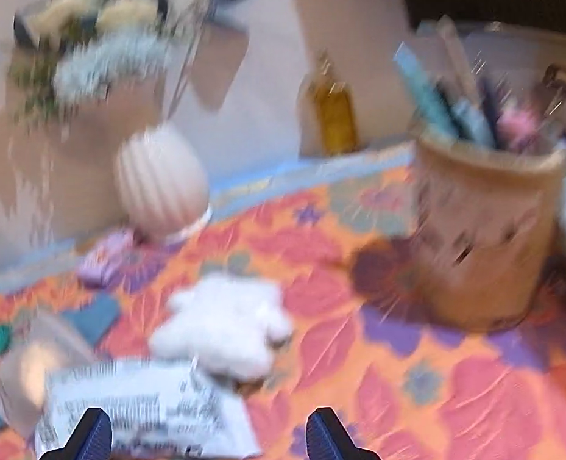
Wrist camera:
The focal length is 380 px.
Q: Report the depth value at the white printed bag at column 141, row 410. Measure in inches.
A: 6.7
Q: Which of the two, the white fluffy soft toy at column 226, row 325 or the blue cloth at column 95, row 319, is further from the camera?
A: blue cloth
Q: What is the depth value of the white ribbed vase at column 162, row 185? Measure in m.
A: 0.339
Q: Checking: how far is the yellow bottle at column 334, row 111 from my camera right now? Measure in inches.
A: 17.4
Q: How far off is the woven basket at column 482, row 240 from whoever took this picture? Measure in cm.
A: 18.4
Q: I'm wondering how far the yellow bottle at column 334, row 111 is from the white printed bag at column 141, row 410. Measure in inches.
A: 15.3
